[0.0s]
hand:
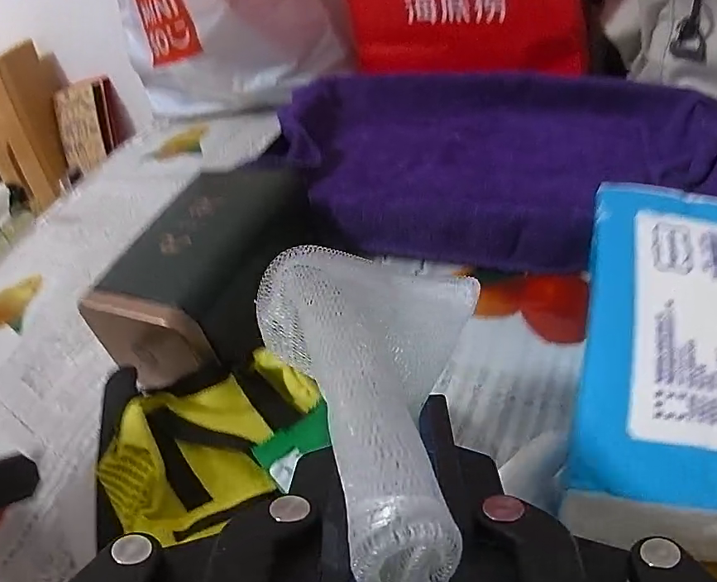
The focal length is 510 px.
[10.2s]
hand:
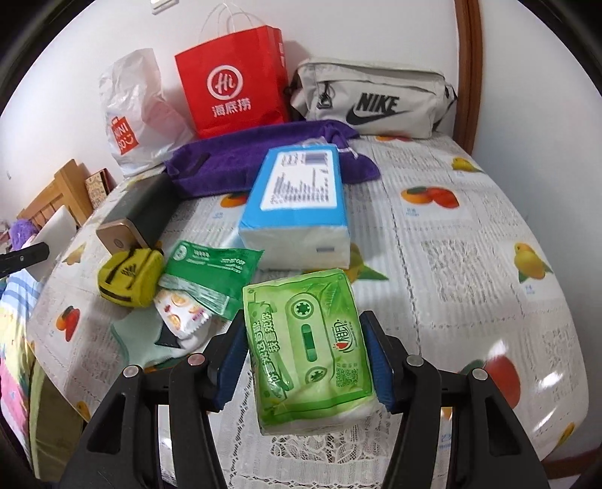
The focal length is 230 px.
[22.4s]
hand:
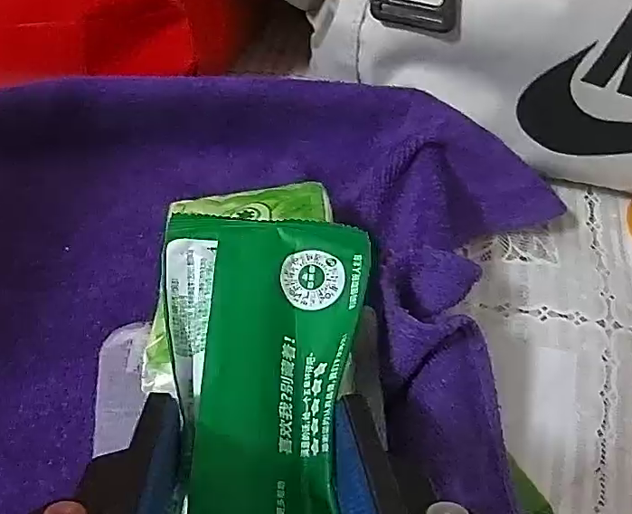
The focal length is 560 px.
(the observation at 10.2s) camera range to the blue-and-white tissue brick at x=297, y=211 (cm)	18.4
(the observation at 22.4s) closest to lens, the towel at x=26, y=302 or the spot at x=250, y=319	spot at x=250, y=319
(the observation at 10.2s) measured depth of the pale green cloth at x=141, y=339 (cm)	17.0
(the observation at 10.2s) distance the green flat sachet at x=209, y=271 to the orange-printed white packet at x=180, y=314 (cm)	4.6
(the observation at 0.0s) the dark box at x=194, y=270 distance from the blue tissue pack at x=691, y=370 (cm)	20.9
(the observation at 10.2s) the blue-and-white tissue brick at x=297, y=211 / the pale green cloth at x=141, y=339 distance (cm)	19.0
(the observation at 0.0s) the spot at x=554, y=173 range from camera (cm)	33.0
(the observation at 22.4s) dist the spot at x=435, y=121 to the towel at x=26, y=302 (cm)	16.5
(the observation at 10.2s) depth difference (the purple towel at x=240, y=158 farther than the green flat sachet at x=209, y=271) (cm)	22.8
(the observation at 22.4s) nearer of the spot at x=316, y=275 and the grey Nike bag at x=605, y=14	spot at x=316, y=275
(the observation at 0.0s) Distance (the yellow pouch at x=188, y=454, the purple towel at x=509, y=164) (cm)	28.5
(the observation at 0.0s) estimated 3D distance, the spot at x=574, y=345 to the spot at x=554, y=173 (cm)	15.1
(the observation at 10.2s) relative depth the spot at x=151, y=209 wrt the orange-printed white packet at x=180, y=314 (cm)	8.6
